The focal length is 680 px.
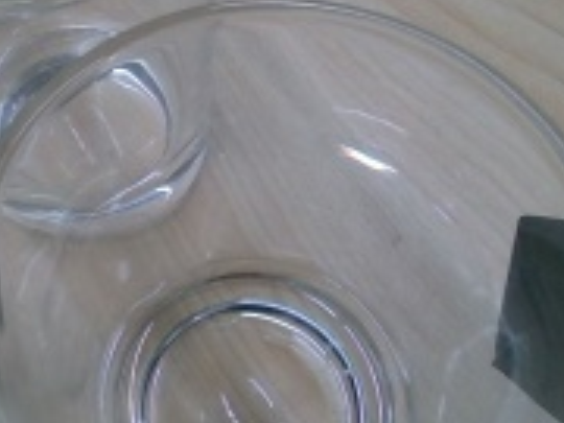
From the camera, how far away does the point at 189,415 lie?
0.141 metres

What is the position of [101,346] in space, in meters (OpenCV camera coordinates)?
(-0.037, 0.028, 0.136)

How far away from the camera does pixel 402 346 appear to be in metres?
0.146

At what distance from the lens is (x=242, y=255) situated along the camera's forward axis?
0.515 ft

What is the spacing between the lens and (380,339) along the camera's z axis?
149 mm

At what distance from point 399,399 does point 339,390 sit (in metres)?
0.012

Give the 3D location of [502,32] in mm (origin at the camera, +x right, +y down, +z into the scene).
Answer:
(64, -53, 211)

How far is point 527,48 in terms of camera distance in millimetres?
209

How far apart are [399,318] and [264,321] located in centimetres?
2.9

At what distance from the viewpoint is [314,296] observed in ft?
0.509

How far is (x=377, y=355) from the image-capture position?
14.8 centimetres

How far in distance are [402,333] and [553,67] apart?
104mm

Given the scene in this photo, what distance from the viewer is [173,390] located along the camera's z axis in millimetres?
144

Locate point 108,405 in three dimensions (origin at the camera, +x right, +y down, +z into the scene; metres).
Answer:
(-0.035, 0.039, 0.134)

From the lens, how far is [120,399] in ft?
0.450
